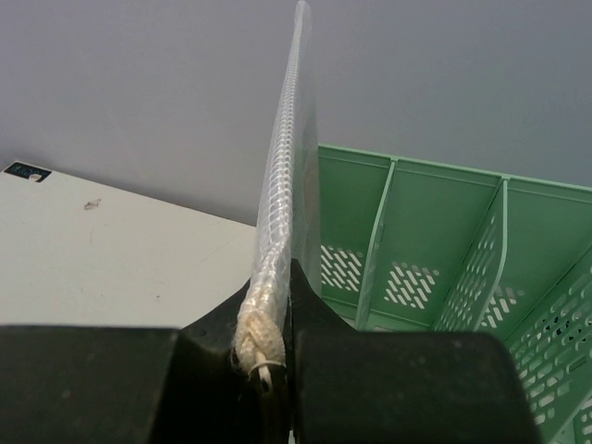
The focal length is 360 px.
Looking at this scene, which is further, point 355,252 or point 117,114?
point 117,114

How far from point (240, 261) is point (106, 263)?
21.9 centimetres

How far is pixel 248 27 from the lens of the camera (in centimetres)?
36.6

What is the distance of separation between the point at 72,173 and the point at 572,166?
82.6 centimetres

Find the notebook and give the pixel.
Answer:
(288, 185)

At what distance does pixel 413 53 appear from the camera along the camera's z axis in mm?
326

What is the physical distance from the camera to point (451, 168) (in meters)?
0.266

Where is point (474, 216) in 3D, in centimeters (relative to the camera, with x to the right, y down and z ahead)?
(14.5, -0.9, 29.3)

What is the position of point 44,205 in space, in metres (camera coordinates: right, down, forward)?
(-0.476, -0.041, 0.678)

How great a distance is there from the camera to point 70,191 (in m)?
0.699

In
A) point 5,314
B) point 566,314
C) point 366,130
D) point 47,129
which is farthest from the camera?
point 47,129

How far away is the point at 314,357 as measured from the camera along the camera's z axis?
3.2 cm

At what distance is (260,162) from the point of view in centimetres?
51.2

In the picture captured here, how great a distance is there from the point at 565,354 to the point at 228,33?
1.432ft

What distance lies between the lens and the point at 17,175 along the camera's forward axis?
2.439 ft

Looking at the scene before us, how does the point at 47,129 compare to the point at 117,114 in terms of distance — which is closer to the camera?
the point at 117,114

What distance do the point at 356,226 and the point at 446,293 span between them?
133 millimetres

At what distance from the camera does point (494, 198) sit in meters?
0.269
